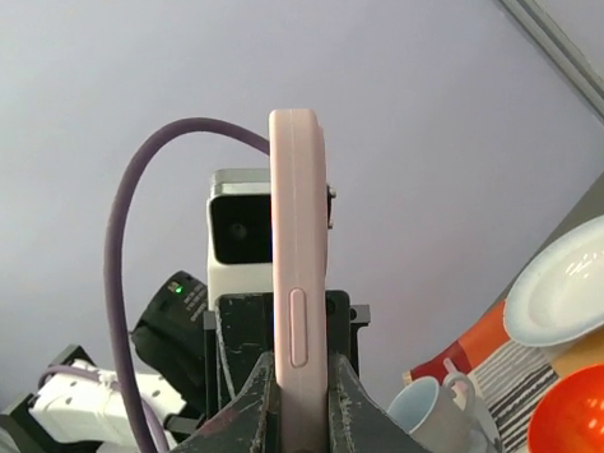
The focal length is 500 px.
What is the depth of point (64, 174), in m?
0.720
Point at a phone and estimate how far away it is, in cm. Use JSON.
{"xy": [300, 241], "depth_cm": 11.2}
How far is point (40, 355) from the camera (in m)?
0.748
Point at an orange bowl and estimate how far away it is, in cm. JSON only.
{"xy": [591, 414], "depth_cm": 43.5}
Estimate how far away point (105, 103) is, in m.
0.715
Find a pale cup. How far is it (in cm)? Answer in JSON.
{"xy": [438, 414], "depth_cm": 53.1}
